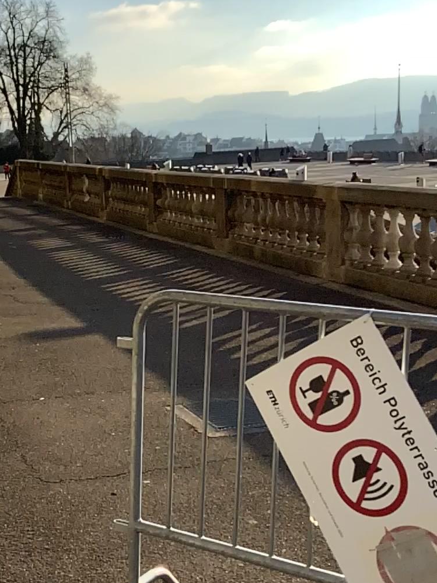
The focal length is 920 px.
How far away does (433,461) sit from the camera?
8.25 ft

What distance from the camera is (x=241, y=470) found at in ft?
14.3

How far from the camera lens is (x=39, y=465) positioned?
4.46 meters

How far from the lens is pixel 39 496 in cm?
410

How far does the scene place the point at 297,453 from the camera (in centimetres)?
267

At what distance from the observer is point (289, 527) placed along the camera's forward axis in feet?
12.6

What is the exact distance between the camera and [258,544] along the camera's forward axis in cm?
369
